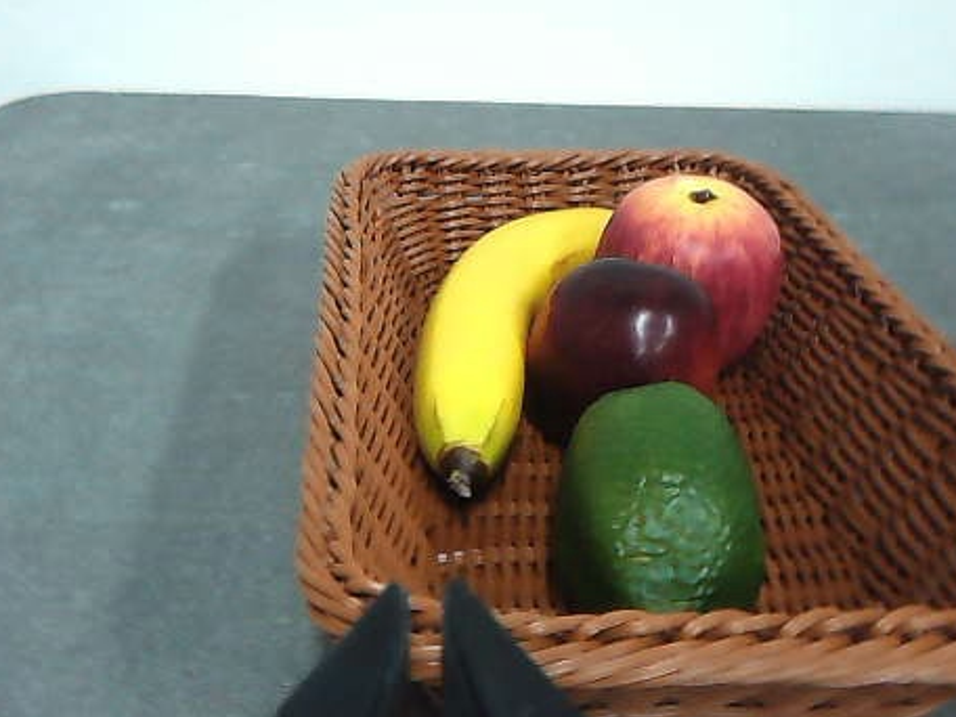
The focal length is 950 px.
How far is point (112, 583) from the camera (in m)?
0.284
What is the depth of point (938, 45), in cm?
70.3
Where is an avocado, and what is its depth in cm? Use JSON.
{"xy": [661, 500], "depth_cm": 23.6}
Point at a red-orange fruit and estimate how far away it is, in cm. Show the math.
Location: (707, 242)
Endpoints: (637, 187), (768, 320)
Size in pixels = sqrt((768 - 637)^2 + (320 - 187)^2) = 187 px
Actual size: about 6.9 cm
Depth = focal length * actual size / size in pixels = 950 * 6.9 / 187 = 35.1 cm
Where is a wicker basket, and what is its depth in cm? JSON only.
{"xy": [367, 510], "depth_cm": 23.8}
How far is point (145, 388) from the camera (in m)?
0.373
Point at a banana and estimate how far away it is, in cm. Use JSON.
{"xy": [485, 338], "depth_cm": 32.1}
